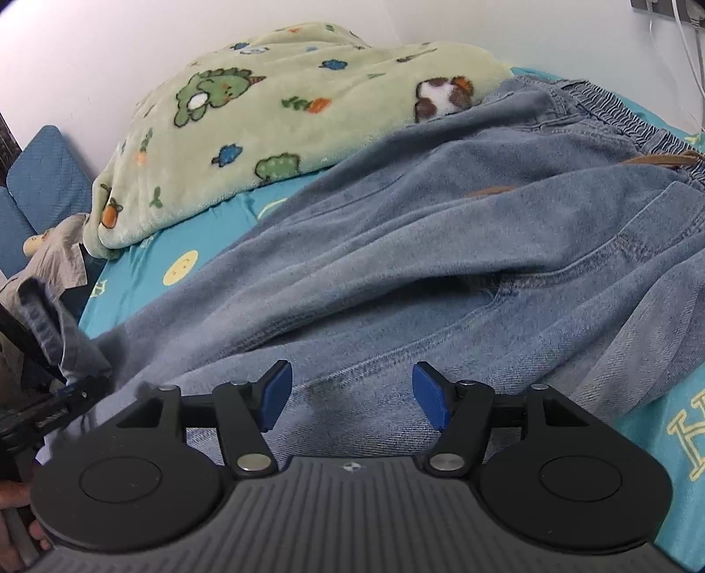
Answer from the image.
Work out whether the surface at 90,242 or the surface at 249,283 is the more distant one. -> The surface at 90,242.
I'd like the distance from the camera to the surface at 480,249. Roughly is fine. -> Approx. 0.20 m.
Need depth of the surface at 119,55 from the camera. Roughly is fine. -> Approx. 0.69 m.
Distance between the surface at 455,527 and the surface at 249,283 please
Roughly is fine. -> Approx. 0.27 m.
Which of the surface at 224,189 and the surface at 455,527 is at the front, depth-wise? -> The surface at 455,527.
